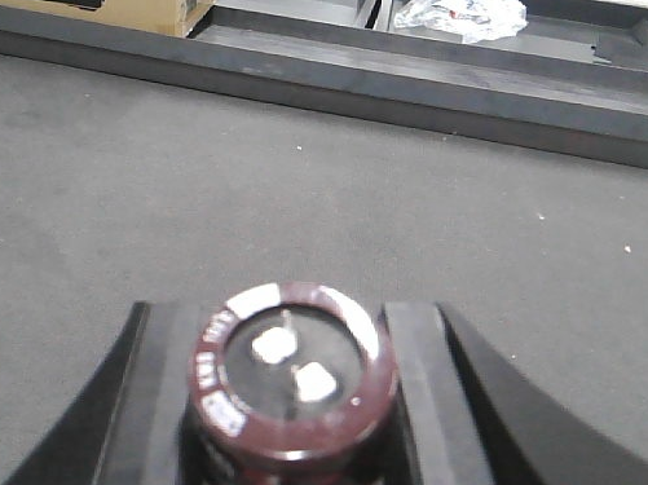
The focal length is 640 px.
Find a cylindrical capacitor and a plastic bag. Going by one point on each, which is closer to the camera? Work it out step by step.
Cylindrical capacitor: pixel (295, 374), depth ≈ 9.0 cm
Plastic bag: pixel (453, 5), depth ≈ 153.5 cm
Compare the depths: 9.0 < 153.5
Answer: cylindrical capacitor
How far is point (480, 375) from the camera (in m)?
0.09
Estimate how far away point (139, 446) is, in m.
0.08
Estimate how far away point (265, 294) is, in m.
0.10
